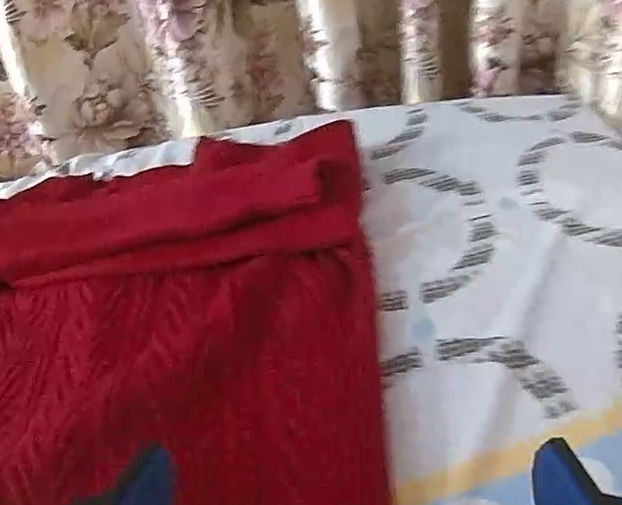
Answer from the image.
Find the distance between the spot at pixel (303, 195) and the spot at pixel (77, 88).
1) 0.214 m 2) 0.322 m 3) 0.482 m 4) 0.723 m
3) 0.482 m
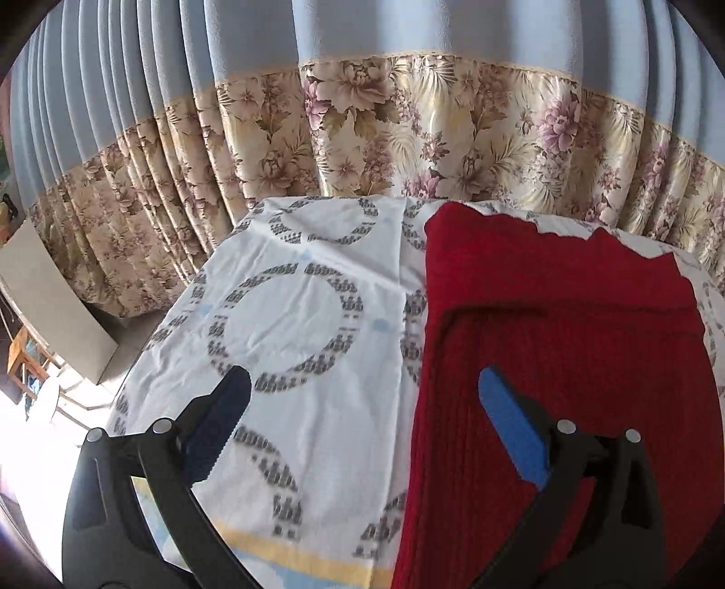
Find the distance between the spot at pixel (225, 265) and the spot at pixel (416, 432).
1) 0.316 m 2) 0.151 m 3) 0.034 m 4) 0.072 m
1) 0.316 m
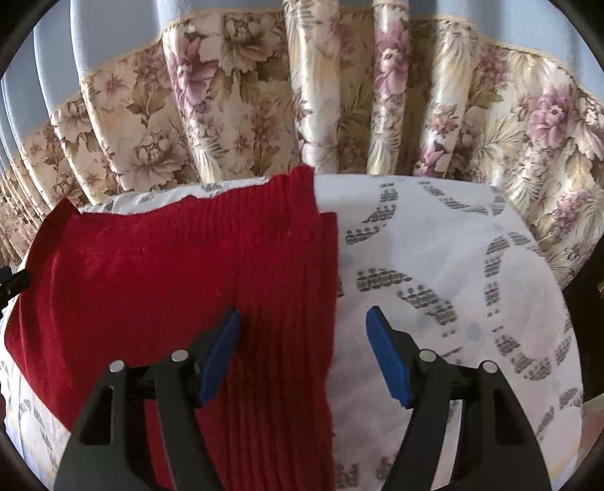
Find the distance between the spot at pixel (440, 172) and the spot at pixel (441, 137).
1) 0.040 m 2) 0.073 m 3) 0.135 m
2) 0.073 m
